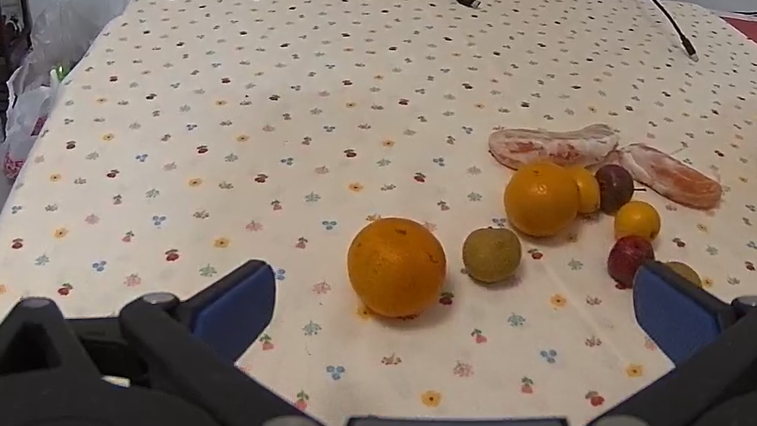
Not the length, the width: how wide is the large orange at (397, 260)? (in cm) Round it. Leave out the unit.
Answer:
4
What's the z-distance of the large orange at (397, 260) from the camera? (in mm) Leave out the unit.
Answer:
220
